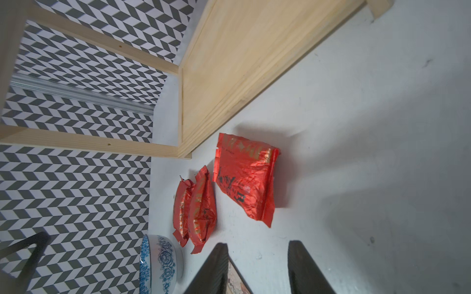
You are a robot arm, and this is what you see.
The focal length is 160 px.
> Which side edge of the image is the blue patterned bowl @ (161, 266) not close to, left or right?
Right
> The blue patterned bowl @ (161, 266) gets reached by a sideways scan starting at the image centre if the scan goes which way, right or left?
Left
